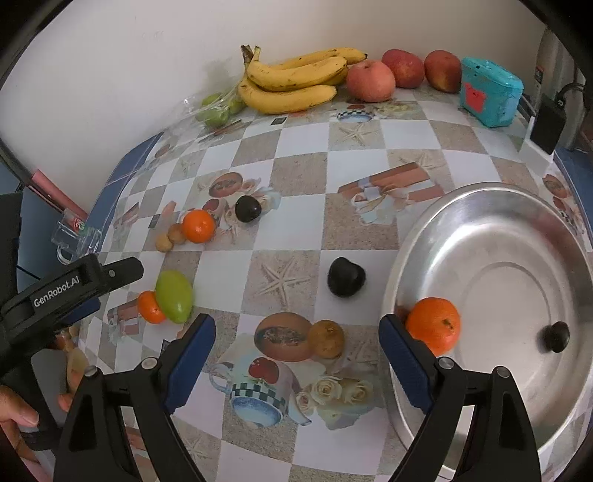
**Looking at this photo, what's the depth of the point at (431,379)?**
about 6 cm

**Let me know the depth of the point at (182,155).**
about 35 cm

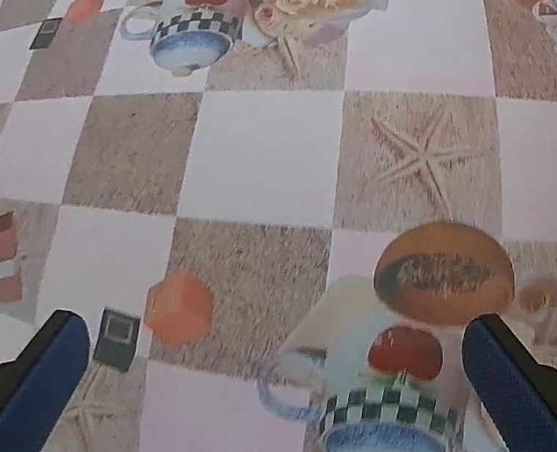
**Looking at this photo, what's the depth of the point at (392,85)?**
about 19 cm

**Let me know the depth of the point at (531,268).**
about 15 cm

